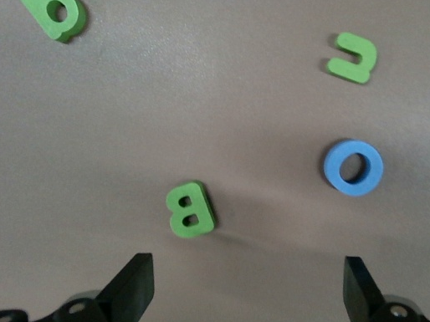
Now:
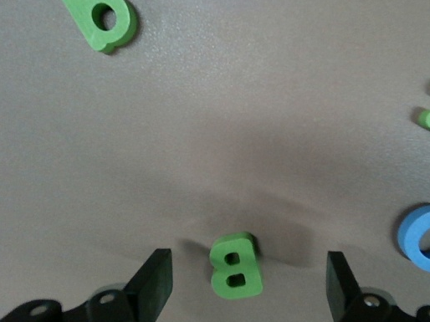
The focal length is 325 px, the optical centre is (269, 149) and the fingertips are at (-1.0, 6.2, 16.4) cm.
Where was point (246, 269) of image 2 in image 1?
[198, 210]
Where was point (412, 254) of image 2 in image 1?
[336, 182]
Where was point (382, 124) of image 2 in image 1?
[297, 76]
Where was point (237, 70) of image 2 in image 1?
[172, 45]
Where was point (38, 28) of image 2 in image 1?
[5, 27]
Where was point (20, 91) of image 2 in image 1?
out of view
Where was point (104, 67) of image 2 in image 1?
[62, 54]
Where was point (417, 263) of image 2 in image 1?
[341, 189]
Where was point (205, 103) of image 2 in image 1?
[149, 75]
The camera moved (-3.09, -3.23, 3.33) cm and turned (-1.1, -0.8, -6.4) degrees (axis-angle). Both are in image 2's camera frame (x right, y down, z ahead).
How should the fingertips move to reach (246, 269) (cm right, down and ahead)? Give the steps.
Match in image 1: (198, 210)
Lens distortion: small
Corrected for the turn = (198, 210) rotated by (1.1, 0.8, 6.4) degrees = (197, 195)
Shift in y = 195 - 269 = -74 px
Pixels from centre = 195 - 149 = 46 px
Depth = (focal length × move down - pixels from centre × move ahead) / shift = (325 × (-3.23) - 46 × 3.33) / (-74) = (-1049.75 - 153.18) / (-74) = -1202.93 / (-74) = 16.3 cm
Right of the camera = (x - centre x) × depth / focal length = (246 - 269) × 16.3 / 325 = -1.2 cm
Down from the camera = (y - centre y) × depth / focal length = (269 - 149) × 16.3 / 325 = 6.0 cm
Offset = (right, down, depth) - fingertips = (-1.2, 6.0, 16.3) - (-1.0, 6.2, 16.4) = (-0.2, -0.2, -0.1) cm
Between the fingers? yes
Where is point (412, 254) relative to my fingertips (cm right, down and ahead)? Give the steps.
Match in image 1: (336, 182)
Lens distortion: small
Corrected for the turn = (336, 182) rotated by (1.1, 0.8, 6.4) degrees = (337, 183)
Shift in x = 337 - 412 = -75 px
Pixels from centre = 337 - 269 = 68 px
Depth = (focal length × move right - pixels from centre × move ahead) / shift = (325 × (-3.09) - 68 × 3.33) / (-75) = (-1004.25 - 226.44) / (-75) = -1230.69 / (-75) = 16.4 cm
Right of the camera = (x - centre x) × depth / focal length = (412 - 269) × 16.4 / 325 = 7.2 cm
Down from the camera = (y - centre y) × depth / focal length = (254 - 149) × 16.4 / 325 = 5.3 cm
Offset = (right, down, depth) - fingertips = (7.2, 5.3, 16.4) - (-1.0, 6.2, 16.4) = (8.2, -0.9, 0.0) cm
Between the fingers? no
